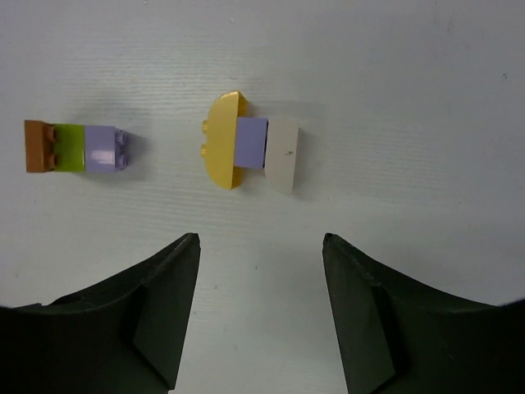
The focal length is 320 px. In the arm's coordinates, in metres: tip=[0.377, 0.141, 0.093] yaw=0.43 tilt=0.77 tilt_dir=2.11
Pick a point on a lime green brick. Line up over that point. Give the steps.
Lime green brick: pixel (68, 147)
Spot straight below the gripper: (274, 212)
Offset right in the image: about -0.130 m
Offset up in the image: about 0.047 m
Image right, in the arm's axes = (cos(yaw), sin(yaw)) = (cos(0.43), sin(0.43)) = (0.909, 0.417)
Image up, in the arm's axes = (-sin(yaw), cos(yaw)) = (-0.417, 0.909)
Move = offset right * image right + offset up * image up = -0.130 * (0.909, 0.417) + 0.047 * (-0.417, 0.909) = (-0.138, -0.011) m
Goal = tip + move = (0.377, 0.141) + (-0.138, -0.011) = (0.239, 0.130) m
Length of the move = sqrt((-0.138)^2 + (-0.011)^2) = 0.138 m
Lined up to begin with (within 0.02 m)? 0.138 >= 0.02, so no
